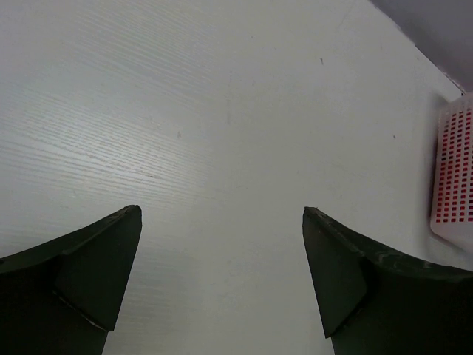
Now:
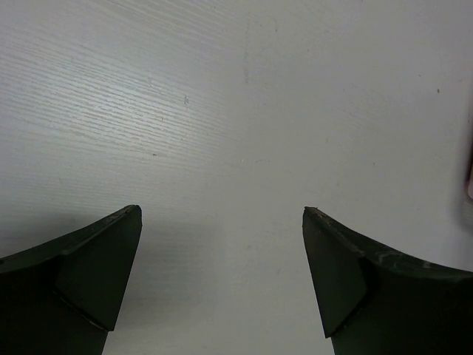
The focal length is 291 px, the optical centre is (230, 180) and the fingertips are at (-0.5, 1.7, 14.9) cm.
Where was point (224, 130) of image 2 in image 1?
[210, 160]
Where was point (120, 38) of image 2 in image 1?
[129, 85]
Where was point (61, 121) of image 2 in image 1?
[79, 146]
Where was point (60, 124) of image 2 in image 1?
[78, 148]
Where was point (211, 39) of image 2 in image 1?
[200, 89]
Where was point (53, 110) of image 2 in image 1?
[73, 137]
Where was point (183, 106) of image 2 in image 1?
[176, 139]
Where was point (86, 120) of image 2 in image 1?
[98, 146]
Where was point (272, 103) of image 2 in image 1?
[251, 140]
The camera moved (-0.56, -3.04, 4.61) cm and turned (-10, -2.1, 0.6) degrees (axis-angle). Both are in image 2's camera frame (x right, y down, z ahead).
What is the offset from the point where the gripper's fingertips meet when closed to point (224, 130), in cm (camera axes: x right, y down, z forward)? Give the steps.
Match in image 1: (210, 160)
Lens distortion: small
With the camera's turn undone = (210, 160) rotated by (10, 2.1, -0.6) degrees = (220, 108)
Disparity in y = 108 - 130 = -22 px
Pixels from centre = 108 - 180 = -72 px
Depth = (focal length * move down - pixels from centre * move ahead) / disparity = (291 * (-3.04) - (-72) * 4.61) / (-22) = (-884.64 - (-331.92)) / (-22) = -552.72 / (-22) = 25.1 cm
Right of the camera = (x - centre x) * depth / focal length = (224 - 230) * 25.1 / 291 = -0.5 cm
Down from the camera = (y - centre y) * depth / focal length = (130 - 180) * 25.1 / 291 = -4.3 cm
From the fingertips = (right, down, depth) - fingertips = (-0.5, -4.3, 25.1) - (-0.5, 1.7, 14.9) = (0.0, -6.0, 10.2) cm
Between the fingers? no
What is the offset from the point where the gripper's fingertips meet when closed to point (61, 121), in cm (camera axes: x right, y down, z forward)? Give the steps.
Match in image 1: (79, 146)
Lens distortion: small
With the camera's turn undone = (79, 146) rotated by (10, 2.1, -0.6) degrees = (87, 96)
Disparity in x = 87 - 61 = 26 px
Pixels from centre = 87 - 230 = -143 px
Depth = (focal length * move right - pixels from centre * move ahead) / disparity = (291 * (-0.56) - (-143) * 4.61) / 26 = (-162.96 - (-659.23)) / 26 = 496.27 / 26 = 19.1 cm
Right of the camera = (x - centre x) * depth / focal length = (61 - 230) * 19.1 / 291 = -11.1 cm
Down from the camera = (y - centre y) * depth / focal length = (121 - 180) * 19.1 / 291 = -3.9 cm
From the fingertips = (right, down, depth) - fingertips = (-11.1, -3.9, 19.1) - (-0.5, 1.7, 14.9) = (-10.6, -5.6, 4.2) cm
Between the fingers? no
